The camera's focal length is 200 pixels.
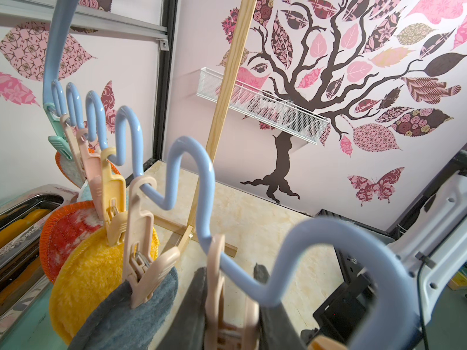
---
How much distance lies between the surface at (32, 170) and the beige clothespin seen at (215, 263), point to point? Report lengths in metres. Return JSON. {"value_m": 0.476}
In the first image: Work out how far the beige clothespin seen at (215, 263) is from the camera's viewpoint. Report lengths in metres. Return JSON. {"value_m": 0.073}
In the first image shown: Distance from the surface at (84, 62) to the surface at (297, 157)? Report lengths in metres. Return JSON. {"value_m": 0.689}
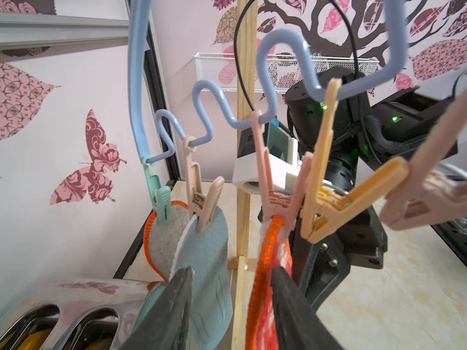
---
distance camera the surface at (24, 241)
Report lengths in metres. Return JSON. {"value_m": 0.270}
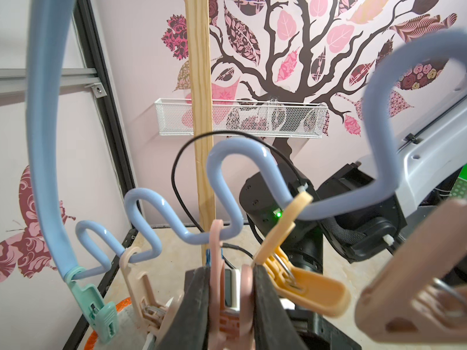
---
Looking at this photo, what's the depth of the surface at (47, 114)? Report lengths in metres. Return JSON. {"value_m": 0.084}
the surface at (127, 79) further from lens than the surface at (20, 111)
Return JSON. {"value": true}
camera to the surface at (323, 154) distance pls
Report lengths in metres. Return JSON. {"value_m": 0.635}
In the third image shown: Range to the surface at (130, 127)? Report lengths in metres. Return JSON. {"value_m": 0.568}
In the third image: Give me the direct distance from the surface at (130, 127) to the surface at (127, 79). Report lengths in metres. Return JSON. {"value_m": 0.123}
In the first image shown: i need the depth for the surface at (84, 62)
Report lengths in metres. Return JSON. {"value_m": 0.398}
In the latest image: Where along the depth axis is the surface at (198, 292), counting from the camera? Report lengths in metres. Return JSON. {"value_m": 0.068}
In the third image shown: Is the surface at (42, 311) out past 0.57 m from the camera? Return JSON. {"value": false}
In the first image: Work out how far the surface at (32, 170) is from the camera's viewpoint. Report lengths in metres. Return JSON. {"value_m": 0.361}
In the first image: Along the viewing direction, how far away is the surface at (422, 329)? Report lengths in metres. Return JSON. {"value_m": 0.208}
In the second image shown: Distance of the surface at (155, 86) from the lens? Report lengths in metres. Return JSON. {"value_m": 0.571}
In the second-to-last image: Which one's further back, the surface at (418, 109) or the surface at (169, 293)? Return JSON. {"value": "surface at (418, 109)"}
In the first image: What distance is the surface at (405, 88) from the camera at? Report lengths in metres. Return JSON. {"value_m": 0.599}
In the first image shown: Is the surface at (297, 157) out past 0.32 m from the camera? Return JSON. {"value": true}
